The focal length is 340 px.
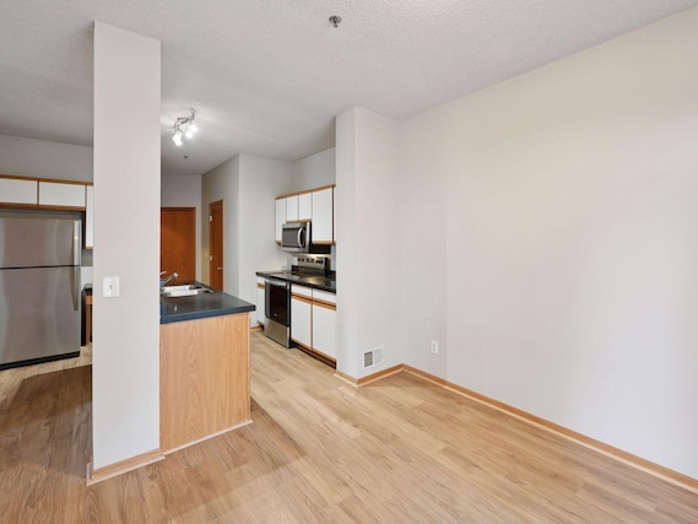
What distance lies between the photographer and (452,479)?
1906 mm

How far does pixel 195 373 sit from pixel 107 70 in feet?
6.21

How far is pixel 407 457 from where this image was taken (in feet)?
6.92

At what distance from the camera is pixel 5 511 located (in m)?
1.72

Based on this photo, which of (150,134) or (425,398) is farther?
(425,398)

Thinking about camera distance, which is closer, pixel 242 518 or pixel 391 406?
pixel 242 518

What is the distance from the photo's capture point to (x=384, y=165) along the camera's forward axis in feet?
11.0

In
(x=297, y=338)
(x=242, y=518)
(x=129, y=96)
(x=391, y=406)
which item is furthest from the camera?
(x=297, y=338)

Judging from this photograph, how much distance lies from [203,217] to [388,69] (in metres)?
4.93

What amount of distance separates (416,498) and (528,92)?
109 inches

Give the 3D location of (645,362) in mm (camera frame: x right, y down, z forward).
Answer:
(1767, 598, 1932)

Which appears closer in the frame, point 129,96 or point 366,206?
point 129,96

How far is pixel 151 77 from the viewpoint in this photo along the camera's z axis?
2100 mm

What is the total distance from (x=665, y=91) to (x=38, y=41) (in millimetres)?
3775

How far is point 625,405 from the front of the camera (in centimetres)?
201

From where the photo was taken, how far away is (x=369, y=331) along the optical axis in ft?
10.7

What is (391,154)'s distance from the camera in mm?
3406

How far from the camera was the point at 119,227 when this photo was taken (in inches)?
78.0

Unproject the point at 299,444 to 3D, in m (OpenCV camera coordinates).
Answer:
(-0.32, 1.21, 2.25)

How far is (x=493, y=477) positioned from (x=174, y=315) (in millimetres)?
2151

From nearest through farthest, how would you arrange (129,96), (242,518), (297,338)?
(242,518) < (129,96) < (297,338)

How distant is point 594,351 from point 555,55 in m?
1.99

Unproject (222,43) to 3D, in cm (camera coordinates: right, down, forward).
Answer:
(-79, -138, 218)
